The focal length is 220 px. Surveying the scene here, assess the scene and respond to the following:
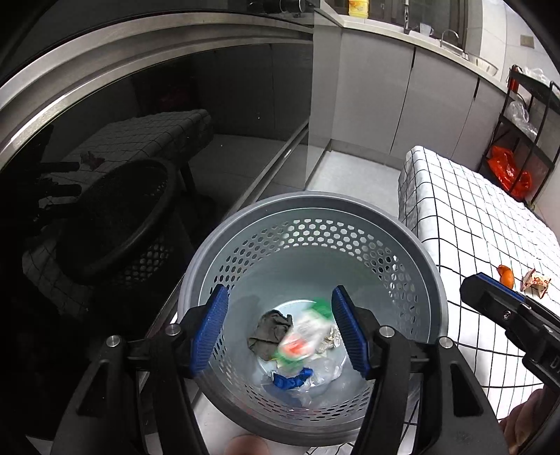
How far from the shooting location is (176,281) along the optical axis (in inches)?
10.49

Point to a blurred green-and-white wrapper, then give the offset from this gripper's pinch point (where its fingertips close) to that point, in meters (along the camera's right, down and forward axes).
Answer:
(304, 336), offset (0.040, 0.138, 0.204)

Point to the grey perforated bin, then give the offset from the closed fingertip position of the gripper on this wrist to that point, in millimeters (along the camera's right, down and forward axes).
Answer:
(315,224), offset (47, -48, 154)

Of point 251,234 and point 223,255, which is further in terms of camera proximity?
point 251,234

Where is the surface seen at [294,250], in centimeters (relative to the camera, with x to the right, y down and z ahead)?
(2.0, 2.4, 31.8)

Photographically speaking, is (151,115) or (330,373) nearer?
(151,115)

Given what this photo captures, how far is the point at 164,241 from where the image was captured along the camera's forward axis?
0.782 feet

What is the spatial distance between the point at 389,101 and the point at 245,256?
1.053 meters

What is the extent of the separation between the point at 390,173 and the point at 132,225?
4.016ft

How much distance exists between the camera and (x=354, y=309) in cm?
9.2

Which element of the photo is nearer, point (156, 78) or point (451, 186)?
point (156, 78)

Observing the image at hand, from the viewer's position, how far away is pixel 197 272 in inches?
7.59

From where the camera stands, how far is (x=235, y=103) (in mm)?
255

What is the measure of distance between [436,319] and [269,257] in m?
0.232

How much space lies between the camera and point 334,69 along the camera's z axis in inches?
28.37

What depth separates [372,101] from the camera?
859mm

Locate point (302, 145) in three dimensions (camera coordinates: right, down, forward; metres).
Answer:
(0.067, -0.274, 0.626)

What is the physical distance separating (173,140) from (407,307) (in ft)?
1.066

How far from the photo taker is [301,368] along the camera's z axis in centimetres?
30.8
